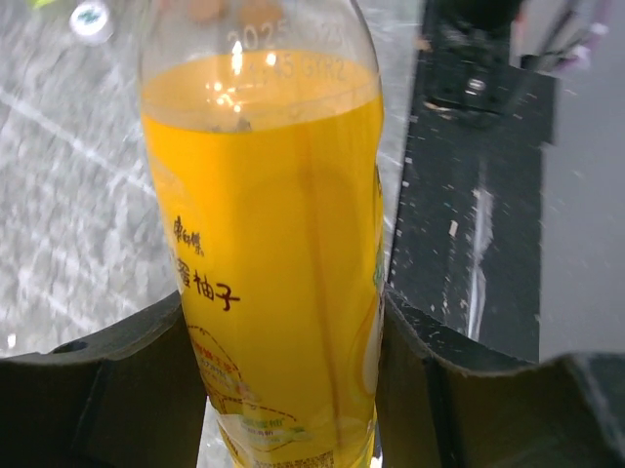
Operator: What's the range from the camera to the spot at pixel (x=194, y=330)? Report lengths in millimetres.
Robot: About 86 millimetres.
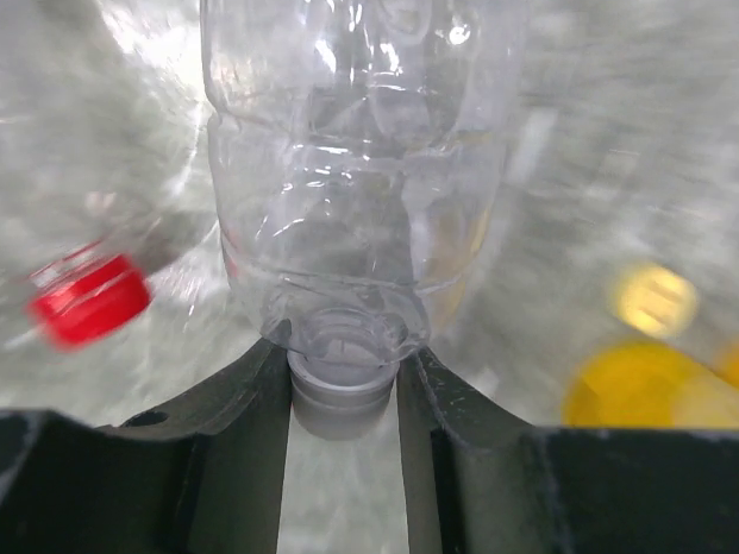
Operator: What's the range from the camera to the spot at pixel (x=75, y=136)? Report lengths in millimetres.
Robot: About 159 millimetres.
